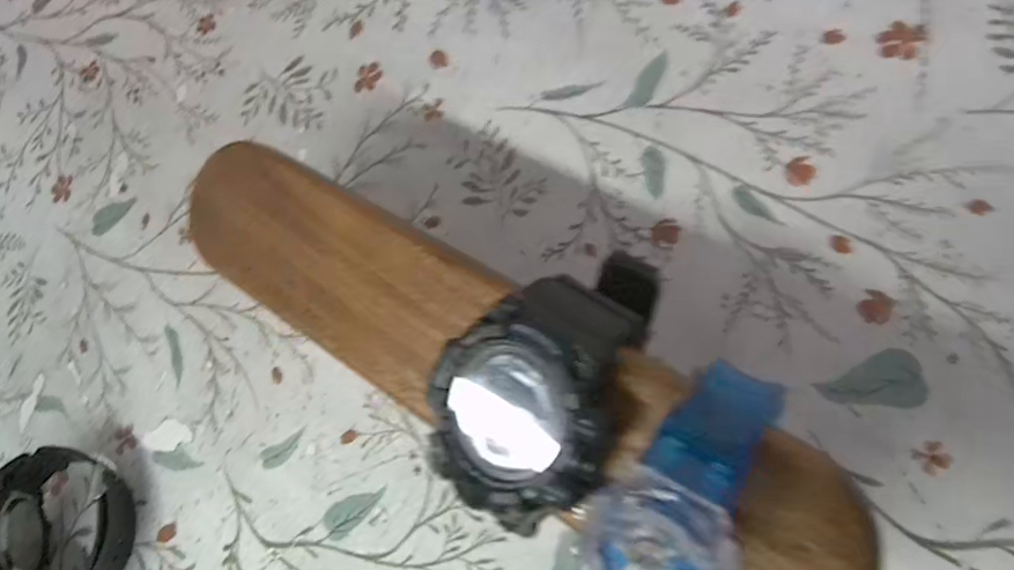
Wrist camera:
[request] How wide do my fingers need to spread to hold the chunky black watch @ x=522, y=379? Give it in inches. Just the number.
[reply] 1.9
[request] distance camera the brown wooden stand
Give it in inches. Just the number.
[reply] 10.2
